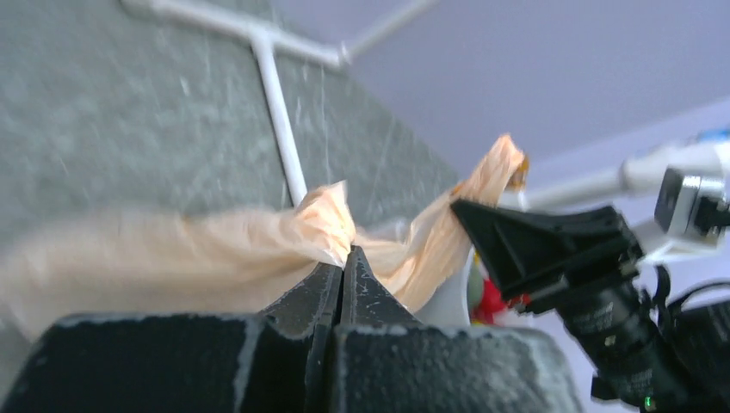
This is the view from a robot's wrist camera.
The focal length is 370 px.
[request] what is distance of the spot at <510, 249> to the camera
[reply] 29 cm.
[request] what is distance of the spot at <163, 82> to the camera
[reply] 46 cm.
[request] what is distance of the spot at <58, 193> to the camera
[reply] 35 cm.
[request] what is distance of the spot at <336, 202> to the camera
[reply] 15 cm.
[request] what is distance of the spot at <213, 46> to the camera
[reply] 54 cm.
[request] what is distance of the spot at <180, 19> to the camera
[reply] 49 cm.
